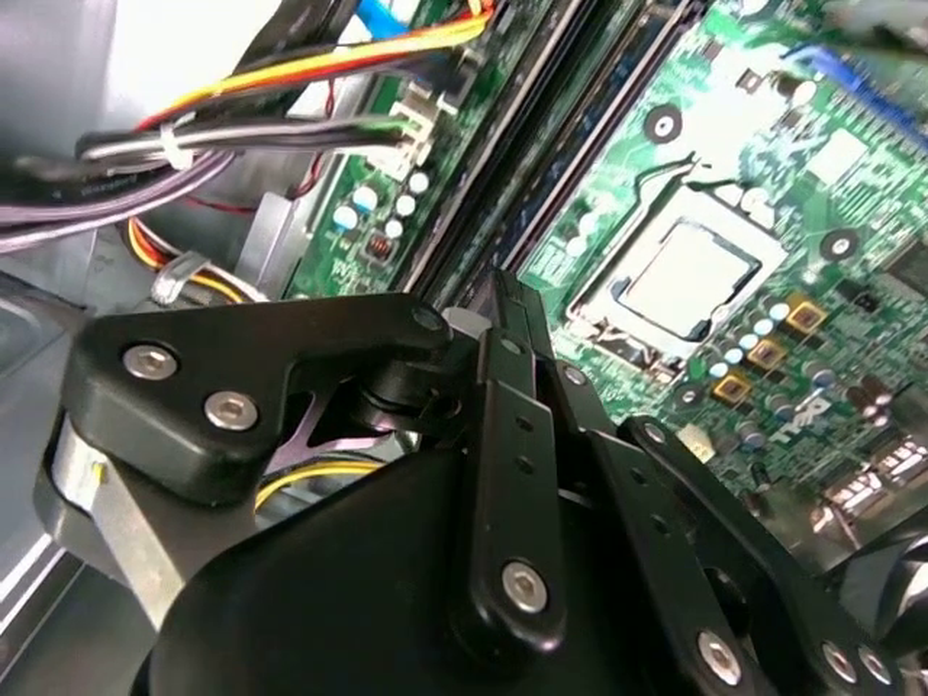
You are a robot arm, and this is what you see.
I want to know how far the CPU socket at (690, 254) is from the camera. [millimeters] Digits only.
191
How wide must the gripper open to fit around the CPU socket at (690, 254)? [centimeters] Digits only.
7
